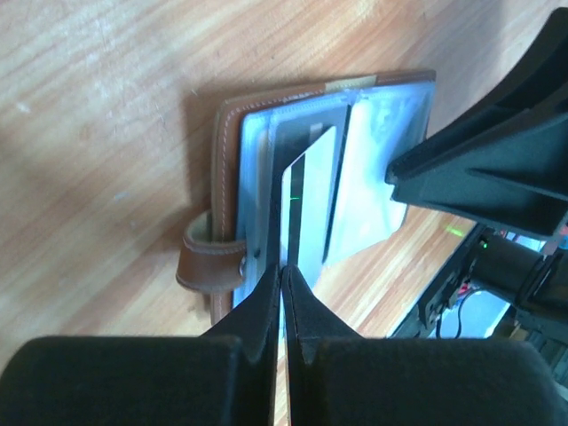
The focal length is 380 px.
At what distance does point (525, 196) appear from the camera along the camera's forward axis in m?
0.192

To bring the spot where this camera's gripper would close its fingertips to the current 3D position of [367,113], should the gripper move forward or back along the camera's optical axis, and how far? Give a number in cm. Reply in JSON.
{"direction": "forward", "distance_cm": 2.7}

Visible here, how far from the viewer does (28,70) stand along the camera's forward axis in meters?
0.094

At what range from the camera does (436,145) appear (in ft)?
0.660

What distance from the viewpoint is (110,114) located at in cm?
11.1

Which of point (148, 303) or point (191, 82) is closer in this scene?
point (191, 82)

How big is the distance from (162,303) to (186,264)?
3.1 centimetres

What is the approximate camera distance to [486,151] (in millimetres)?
179

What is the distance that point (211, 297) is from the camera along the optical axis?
0.541 feet

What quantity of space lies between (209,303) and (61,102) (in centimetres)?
10.2

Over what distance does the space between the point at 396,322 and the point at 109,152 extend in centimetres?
32.7

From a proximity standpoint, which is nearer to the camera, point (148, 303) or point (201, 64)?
point (201, 64)

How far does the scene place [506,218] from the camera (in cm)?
19.5

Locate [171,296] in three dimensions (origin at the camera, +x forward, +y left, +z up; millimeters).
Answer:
(157, 46, -34)

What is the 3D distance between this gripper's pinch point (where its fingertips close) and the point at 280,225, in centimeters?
1.6

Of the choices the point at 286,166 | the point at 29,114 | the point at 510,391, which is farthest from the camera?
the point at 286,166

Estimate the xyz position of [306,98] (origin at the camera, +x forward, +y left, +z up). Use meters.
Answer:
(0.148, -0.009, 0.044)

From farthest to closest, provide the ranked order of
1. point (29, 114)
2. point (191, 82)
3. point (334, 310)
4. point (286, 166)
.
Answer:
point (334, 310) → point (286, 166) → point (191, 82) → point (29, 114)

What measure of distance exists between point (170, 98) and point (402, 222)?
7.09 inches

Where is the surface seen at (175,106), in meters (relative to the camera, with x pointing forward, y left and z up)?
(0.124, 0.035, 0.034)

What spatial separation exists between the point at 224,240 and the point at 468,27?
0.660ft

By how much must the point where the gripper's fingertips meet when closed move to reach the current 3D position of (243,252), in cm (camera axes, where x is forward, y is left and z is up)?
(-0.8, 1.5, 0.6)

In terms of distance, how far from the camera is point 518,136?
16.9 centimetres

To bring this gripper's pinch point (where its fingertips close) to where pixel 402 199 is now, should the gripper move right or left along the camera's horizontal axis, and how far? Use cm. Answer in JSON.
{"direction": "right", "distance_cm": 6.1}

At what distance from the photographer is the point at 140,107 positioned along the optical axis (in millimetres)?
116

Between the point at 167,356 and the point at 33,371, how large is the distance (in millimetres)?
11

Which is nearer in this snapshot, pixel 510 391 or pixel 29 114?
pixel 510 391
